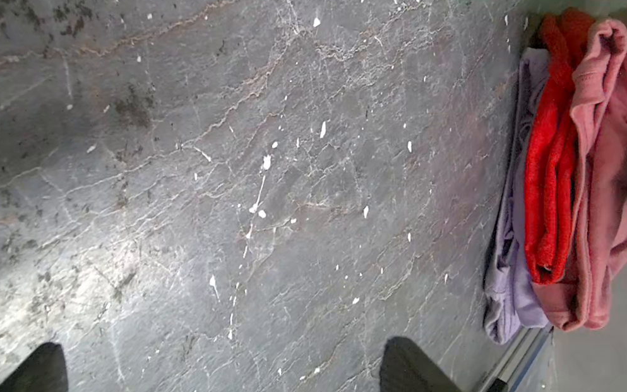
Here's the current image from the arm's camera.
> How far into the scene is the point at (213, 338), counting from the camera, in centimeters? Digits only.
17.0
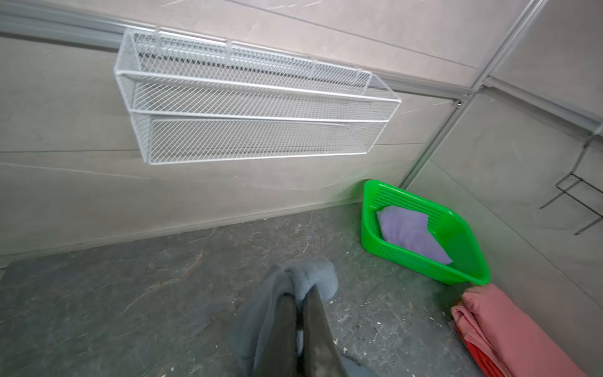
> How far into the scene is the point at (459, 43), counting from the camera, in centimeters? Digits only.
51.4
